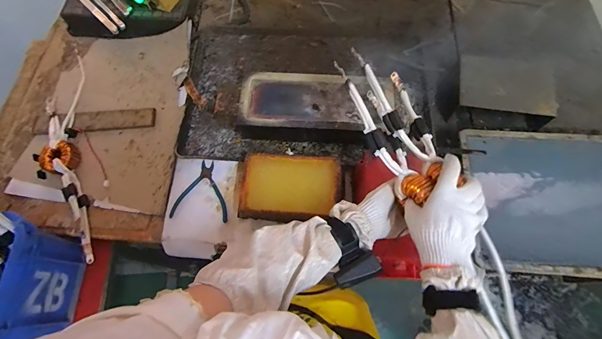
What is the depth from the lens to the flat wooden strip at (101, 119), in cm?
77.8
